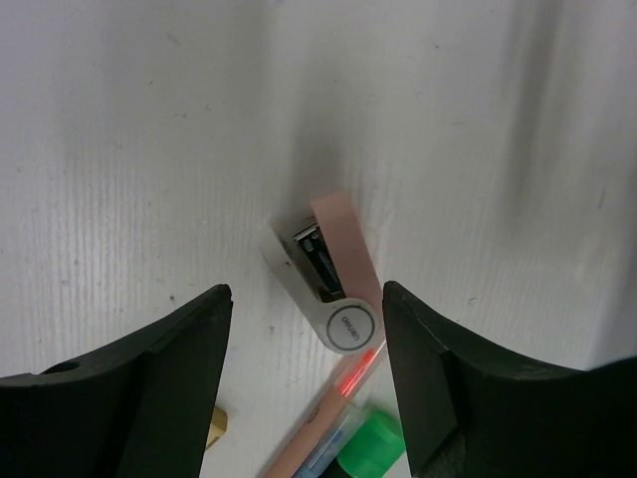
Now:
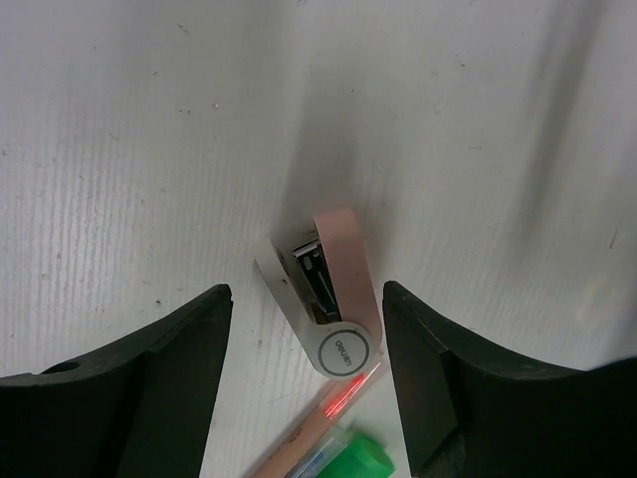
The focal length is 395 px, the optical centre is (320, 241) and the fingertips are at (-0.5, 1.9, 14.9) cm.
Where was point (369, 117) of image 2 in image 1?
[354, 104]
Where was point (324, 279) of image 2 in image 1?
[325, 259]
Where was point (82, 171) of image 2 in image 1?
[91, 181]
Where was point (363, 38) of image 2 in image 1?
[341, 31]
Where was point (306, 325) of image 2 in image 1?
[312, 304]
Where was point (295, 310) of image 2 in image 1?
[300, 290]
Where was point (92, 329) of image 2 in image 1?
[112, 329]
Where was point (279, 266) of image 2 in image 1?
[281, 250]
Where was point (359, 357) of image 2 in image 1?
[366, 330]
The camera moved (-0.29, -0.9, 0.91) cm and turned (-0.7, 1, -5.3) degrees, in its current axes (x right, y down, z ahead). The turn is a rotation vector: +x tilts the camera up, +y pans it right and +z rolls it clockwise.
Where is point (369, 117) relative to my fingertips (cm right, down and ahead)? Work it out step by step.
In image 1: (354, 104)
Lens distortion: small
With the camera's turn undone = (354, 104) rotated by (0.7, -1, 5.3) degrees = (360, 102)
Disparity in y = 102 − 117 = -15 px
Pixels from centre = 102 − 241 = -139 px
Depth = (focal length × move down − pixels from centre × move ahead) / disparity = (395 × (-0.9) − (-139) × 0.91) / (-15) = (-355.5 − (-126.49)) / (-15) = -229.01 / (-15) = 15.3 cm
Right of the camera = (x − centre x) × depth / focal length = (369 − 320) × 15.3 / 395 = 1.9 cm
Down from the camera = (y − centre y) × depth / focal length = (117 − 241) × 15.3 / 395 = -4.8 cm
From the fingertips = (right, down, depth) − fingertips = (1.9, -4.8, 15.3) − (-0.5, 1.9, 14.9) = (2.4, -6.7, 0.4) cm
Is that point where the fingertips would close? no
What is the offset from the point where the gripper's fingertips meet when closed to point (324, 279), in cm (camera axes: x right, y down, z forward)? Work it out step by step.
In image 1: (325, 259)
Lens distortion: small
With the camera's turn undone = (325, 259) rotated by (0.7, -1, 5.3) degrees = (317, 254)
Disparity in y = 254 − 279 = -25 px
Pixels from centre = 254 − 241 = 13 px
Depth = (focal length × move down − pixels from centre × move ahead) / disparity = (395 × (-0.9) − 13 × 0.91) / (-25) = (-355.5 − 11.83) / (-25) = -367.33 / (-25) = 14.7 cm
Right of the camera = (x − centre x) × depth / focal length = (324 − 320) × 14.7 / 395 = 0.1 cm
Down from the camera = (y − centre y) × depth / focal length = (279 − 241) × 14.7 / 395 = 1.4 cm
From the fingertips = (right, down, depth) − fingertips = (0.1, 1.4, 14.7) − (-0.5, 1.9, 14.9) = (0.6, -0.5, -0.2) cm
Is that point where the fingertips would close? yes
